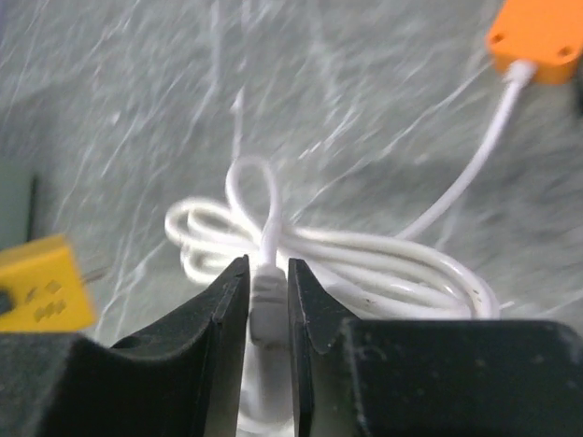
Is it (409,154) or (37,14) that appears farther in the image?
(37,14)

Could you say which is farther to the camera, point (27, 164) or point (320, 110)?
point (27, 164)

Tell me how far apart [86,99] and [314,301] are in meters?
0.506

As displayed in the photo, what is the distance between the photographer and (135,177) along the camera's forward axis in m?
0.430

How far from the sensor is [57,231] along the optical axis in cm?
48.7

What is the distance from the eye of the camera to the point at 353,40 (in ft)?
1.059

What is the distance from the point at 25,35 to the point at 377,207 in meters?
0.626

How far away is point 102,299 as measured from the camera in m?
0.428

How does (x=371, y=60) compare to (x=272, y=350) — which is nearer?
(x=272, y=350)

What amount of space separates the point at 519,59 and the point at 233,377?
24.8 centimetres

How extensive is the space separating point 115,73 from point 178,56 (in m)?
0.105

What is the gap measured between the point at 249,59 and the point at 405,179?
0.190 meters

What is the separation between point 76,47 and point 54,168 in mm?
166

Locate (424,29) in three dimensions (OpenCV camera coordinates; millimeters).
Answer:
(97, -138, 294)

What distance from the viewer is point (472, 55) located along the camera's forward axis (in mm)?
275

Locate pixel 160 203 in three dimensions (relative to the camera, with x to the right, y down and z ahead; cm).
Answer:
(-13.2, -1.5, 40.5)

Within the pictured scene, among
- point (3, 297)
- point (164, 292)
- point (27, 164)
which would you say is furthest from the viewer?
point (27, 164)

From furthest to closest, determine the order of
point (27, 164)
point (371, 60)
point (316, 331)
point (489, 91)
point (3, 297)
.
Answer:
1. point (27, 164)
2. point (371, 60)
3. point (489, 91)
4. point (3, 297)
5. point (316, 331)

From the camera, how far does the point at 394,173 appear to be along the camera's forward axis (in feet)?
0.953

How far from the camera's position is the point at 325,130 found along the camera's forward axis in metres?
0.323

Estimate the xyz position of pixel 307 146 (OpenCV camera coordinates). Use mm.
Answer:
(13, -59, 329)

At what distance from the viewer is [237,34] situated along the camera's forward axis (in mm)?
387

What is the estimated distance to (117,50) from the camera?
1.578 ft
